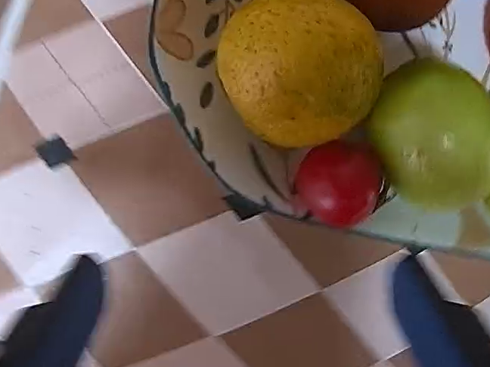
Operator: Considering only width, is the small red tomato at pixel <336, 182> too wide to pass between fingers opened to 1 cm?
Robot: Yes.
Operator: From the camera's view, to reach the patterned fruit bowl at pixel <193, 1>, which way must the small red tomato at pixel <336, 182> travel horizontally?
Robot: Left.
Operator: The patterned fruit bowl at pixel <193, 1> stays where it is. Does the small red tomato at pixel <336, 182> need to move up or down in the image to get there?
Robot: Up.
